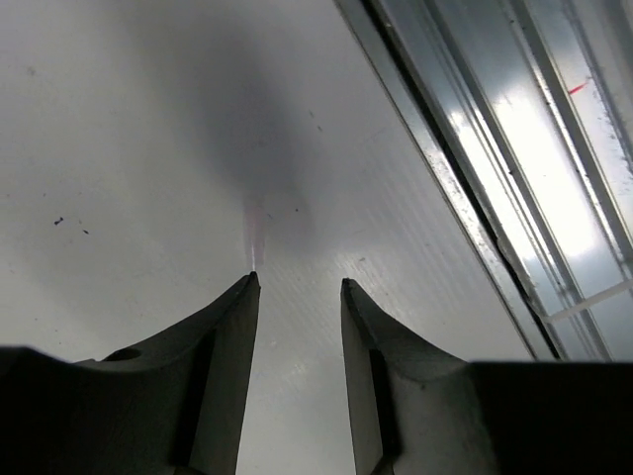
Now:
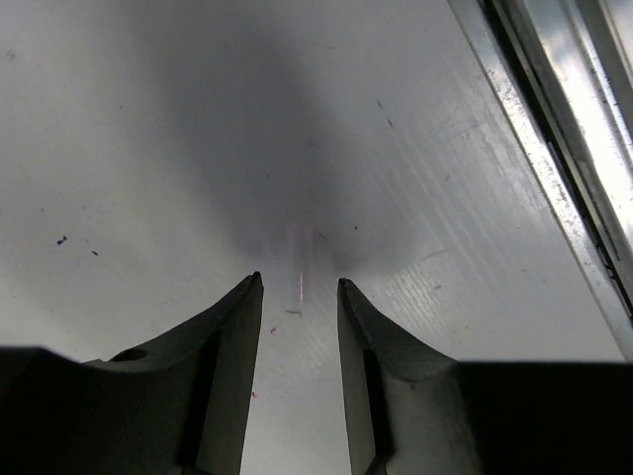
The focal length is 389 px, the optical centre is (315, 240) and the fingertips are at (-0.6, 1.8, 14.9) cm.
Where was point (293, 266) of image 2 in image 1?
[246, 242]
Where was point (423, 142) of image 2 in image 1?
[345, 144]
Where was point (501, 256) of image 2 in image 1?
[411, 235]
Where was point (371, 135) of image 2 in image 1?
[305, 137]
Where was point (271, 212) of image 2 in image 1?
[230, 197]
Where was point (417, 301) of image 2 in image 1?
[347, 271]
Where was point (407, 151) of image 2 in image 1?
[333, 150]
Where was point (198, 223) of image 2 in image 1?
[172, 206]
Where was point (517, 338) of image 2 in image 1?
[429, 304]
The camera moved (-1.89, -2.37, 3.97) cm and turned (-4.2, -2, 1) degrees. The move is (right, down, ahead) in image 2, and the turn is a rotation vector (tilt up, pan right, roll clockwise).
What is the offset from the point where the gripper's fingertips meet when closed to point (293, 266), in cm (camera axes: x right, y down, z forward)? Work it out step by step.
In image 1: (246, 242)
Lens distortion: small
Without the rotation = (246, 242) rotated by (4.2, 2, -1) degrees = (260, 215)
Shift in y = 215 − 266 = -51 px
Pixels from centre = 215 − 240 = -25 px
Depth = (focal length × move down − pixels from centre × move ahead) / shift = (389 × (-2.37) − (-25) × 3.97) / (-51) = (-921.93 − (-99.25)) / (-51) = -822.68 / (-51) = 16.1 cm
Right of the camera = (x − centre x) × depth / focal length = (293 − 315) × 16.1 / 389 = -0.9 cm
Down from the camera = (y − centre y) × depth / focal length = (266 − 240) × 16.1 / 389 = 1.1 cm
From the fingertips = (right, down, depth) − fingertips = (-0.9, 1.1, 16.1) − (-0.6, 1.8, 14.9) = (-0.3, -0.7, 1.2) cm
If I closed now, would that point be between the fingertips? maybe
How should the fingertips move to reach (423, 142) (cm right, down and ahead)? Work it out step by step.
In image 1: (345, 144)
Lens distortion: small
Without the rotation = (345, 144) rotated by (4.2, 2, -1) degrees = (358, 112)
Shift in x = 358 − 423 = -65 px
Pixels from centre = 358 − 315 = 43 px
Depth = (focal length × move right − pixels from centre × move ahead) / shift = (389 × (-1.89) − 43 × 3.97) / (-65) = (-735.21 − 170.71) / (-65) = -905.92 / (-65) = 13.9 cm
Right of the camera = (x − centre x) × depth / focal length = (423 − 315) × 13.9 / 389 = 3.9 cm
Down from the camera = (y − centre y) × depth / focal length = (142 − 240) × 13.9 / 389 = -3.5 cm
From the fingertips = (right, down, depth) − fingertips = (3.9, -3.5, 13.9) − (-0.6, 1.8, 14.9) = (4.5, -5.3, -1.0) cm
If I closed now, would that point be between the fingertips? no
